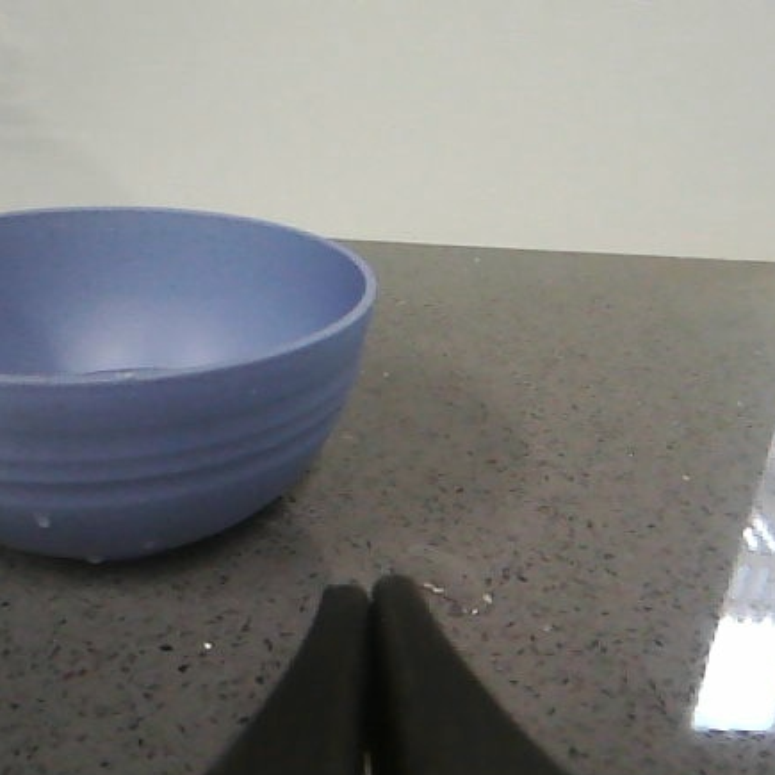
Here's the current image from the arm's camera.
How far away is the light-blue ribbed round bowl at <95, 383> from the hand's fingertips? A rough figure will do. Spell it out.
Nine centimetres

